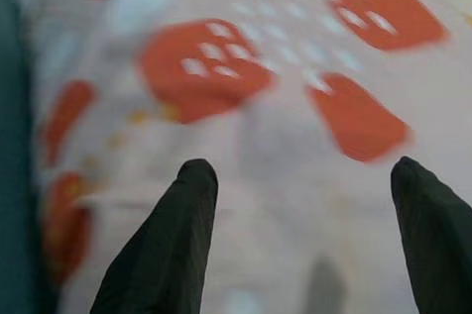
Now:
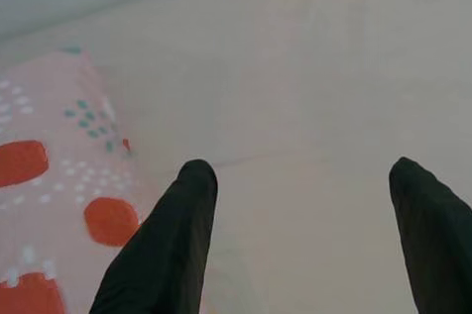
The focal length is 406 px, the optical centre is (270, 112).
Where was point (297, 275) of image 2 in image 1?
out of view
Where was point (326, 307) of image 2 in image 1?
out of view
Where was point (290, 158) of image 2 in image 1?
out of view
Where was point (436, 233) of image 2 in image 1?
on the gripper
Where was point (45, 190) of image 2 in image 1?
out of view
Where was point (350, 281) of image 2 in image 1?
out of view
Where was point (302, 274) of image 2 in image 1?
out of view
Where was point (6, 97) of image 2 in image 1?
out of view
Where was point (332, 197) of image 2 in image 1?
out of view
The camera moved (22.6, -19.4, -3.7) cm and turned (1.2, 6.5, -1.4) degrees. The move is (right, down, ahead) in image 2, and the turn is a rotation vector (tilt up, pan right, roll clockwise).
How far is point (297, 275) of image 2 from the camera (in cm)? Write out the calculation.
Match in image 1: out of view, so can't triangulate
Estimated depth ≈ 41.9 cm
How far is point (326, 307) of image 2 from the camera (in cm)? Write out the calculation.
Match in image 1: out of view, so can't triangulate
Estimated depth ≈ 39.4 cm
